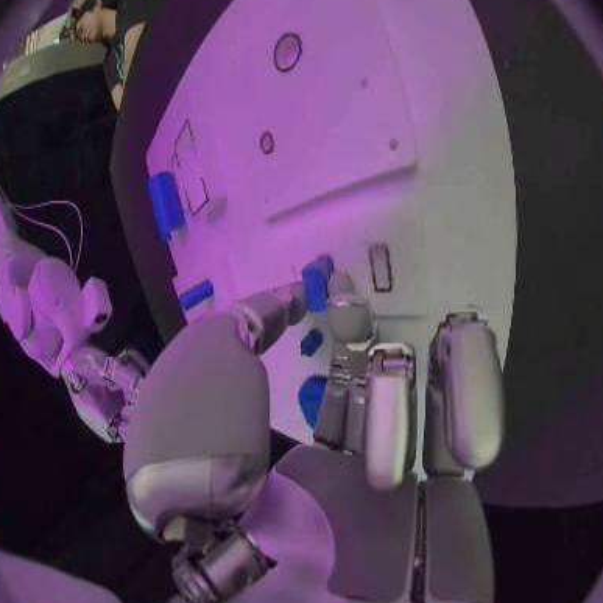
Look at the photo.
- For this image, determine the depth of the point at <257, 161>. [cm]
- around 14.1 cm
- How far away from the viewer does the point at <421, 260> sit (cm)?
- around 10.2 cm
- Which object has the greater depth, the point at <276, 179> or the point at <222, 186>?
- the point at <222, 186>
